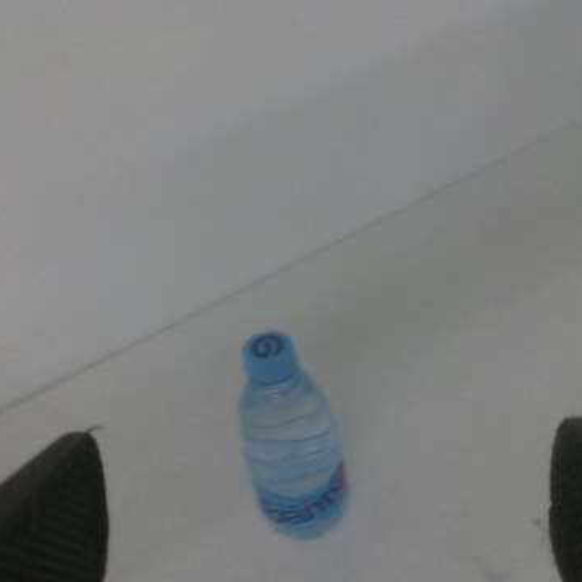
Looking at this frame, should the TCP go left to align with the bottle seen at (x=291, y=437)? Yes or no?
Yes
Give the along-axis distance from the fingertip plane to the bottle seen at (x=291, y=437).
Approx. 0.270 m
